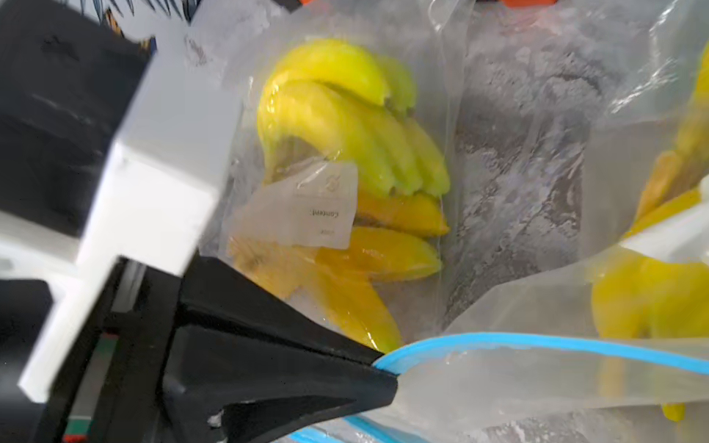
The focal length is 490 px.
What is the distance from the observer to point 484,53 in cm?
40.1

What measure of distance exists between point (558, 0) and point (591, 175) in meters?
0.15

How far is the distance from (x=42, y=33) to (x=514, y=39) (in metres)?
0.35

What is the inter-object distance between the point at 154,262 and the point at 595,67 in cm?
31.9

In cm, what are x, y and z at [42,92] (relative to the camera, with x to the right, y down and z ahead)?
(-5.8, -2.2, 9.9)

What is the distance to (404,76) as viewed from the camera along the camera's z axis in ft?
1.19

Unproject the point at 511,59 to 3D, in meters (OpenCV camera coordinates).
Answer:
(0.119, -0.110, 0.381)

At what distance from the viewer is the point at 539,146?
33.4cm

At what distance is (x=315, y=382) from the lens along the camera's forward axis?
0.16 m

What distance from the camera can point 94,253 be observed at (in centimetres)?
10.9

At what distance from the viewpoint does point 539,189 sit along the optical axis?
32.0cm

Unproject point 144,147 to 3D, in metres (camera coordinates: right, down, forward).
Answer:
(-0.040, -0.013, 0.100)

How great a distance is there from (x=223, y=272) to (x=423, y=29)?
0.831 feet

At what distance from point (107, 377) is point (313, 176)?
0.711 ft

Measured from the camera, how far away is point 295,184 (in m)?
0.35

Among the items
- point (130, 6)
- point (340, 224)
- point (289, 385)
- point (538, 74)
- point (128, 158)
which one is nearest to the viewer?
point (128, 158)

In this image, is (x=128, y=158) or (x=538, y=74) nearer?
(x=128, y=158)

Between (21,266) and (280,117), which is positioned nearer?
(21,266)

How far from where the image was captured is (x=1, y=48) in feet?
0.34

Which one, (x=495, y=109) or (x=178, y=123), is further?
(x=495, y=109)

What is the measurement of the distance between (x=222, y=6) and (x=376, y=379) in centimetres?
68.5

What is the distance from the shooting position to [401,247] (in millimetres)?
327

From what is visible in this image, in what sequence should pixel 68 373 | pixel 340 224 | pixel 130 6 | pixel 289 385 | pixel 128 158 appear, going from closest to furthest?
pixel 128 158 → pixel 68 373 → pixel 289 385 → pixel 340 224 → pixel 130 6
